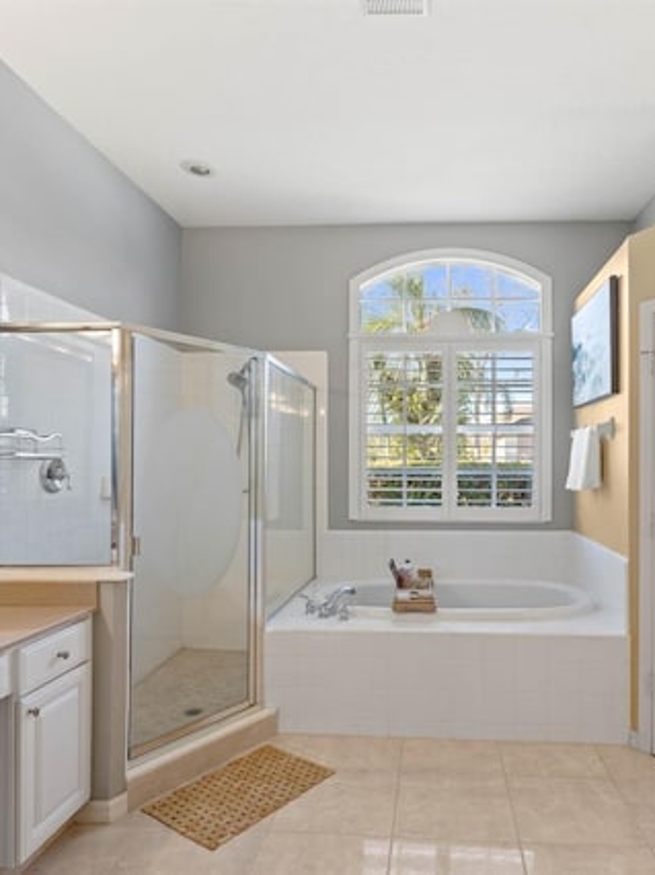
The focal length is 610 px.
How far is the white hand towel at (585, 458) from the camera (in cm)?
335.5
